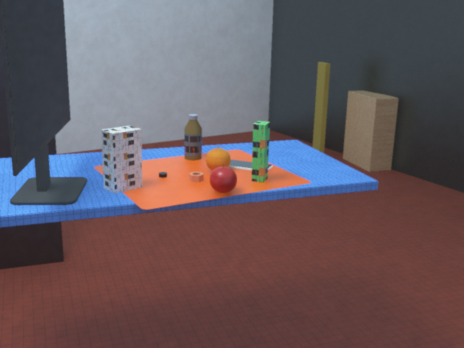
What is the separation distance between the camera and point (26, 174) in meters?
1.72

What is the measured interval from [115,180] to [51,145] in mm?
1277

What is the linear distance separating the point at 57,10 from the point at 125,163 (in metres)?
0.49

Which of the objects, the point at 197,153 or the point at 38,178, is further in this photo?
the point at 197,153

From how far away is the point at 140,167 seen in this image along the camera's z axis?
159.8cm

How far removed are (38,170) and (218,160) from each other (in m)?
0.53

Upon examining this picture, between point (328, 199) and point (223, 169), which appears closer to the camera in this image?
point (223, 169)

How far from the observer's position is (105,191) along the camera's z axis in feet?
5.17

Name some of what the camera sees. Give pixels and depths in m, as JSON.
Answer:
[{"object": "nut", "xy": [196, 177], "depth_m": 1.673}, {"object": "box", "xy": [260, 151], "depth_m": 1.664}]

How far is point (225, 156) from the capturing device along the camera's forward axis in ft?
5.76

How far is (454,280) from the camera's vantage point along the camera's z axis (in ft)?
9.12

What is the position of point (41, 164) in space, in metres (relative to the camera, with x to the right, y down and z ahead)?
(-0.507, -0.024, 1.512)

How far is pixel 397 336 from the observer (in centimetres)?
230.1

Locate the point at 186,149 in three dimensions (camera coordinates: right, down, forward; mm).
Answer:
(-152, -82, 1906)

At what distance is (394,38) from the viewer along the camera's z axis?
4.46 metres

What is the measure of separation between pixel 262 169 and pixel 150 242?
5.272 feet

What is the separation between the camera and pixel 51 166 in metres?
1.80

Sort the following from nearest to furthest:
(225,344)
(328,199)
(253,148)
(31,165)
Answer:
1. (253,148)
2. (31,165)
3. (225,344)
4. (328,199)
